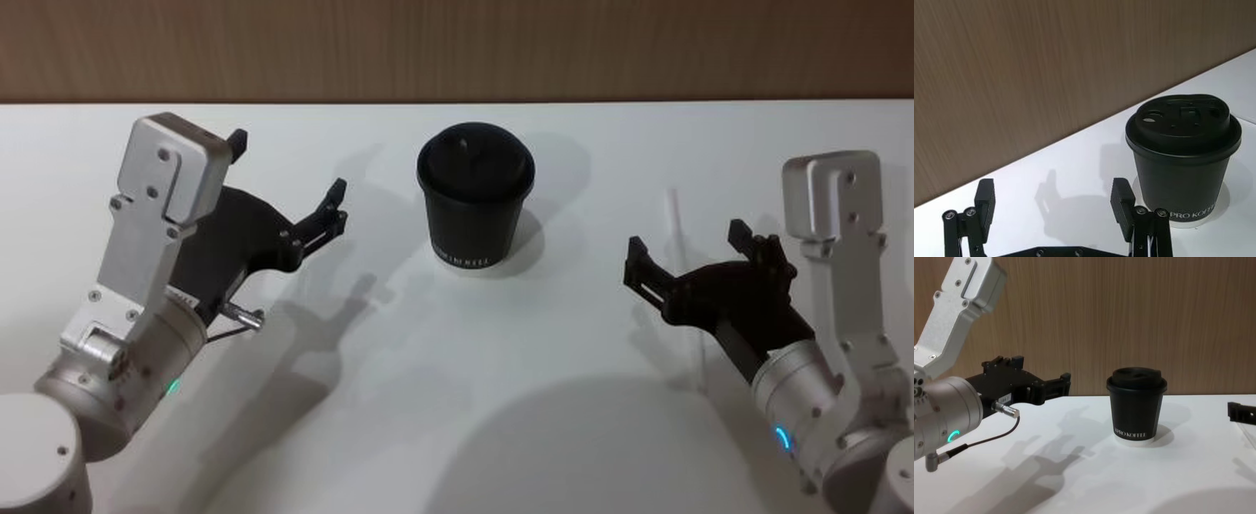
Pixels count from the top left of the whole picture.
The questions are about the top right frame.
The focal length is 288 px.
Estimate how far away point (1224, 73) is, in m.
0.511
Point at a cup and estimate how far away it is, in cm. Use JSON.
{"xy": [1182, 157], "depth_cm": 20.4}
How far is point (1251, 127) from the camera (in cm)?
36.8
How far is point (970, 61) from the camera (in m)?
0.341
